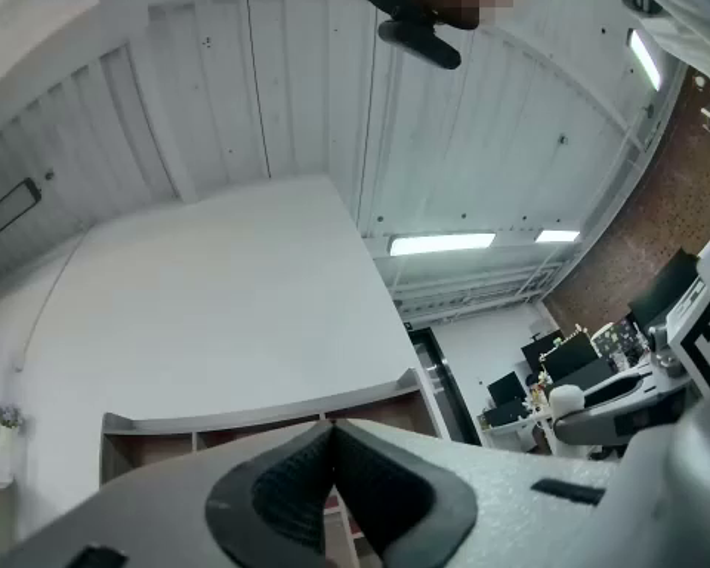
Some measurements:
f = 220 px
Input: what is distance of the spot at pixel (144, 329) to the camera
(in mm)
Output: The range from the camera to the spot at pixel (144, 329) is 633 mm.
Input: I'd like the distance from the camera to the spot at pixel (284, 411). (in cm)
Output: Looking through the camera, the spot at pixel (284, 411) is about 53.6 cm away.
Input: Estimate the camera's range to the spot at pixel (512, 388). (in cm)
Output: The distance between the lens and the spot at pixel (512, 388) is 243.5 cm.
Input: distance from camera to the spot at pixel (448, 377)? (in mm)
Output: The spot at pixel (448, 377) is at a depth of 3263 mm.
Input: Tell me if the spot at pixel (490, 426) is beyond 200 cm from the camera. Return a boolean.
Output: true
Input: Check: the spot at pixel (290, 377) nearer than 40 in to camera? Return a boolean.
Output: true
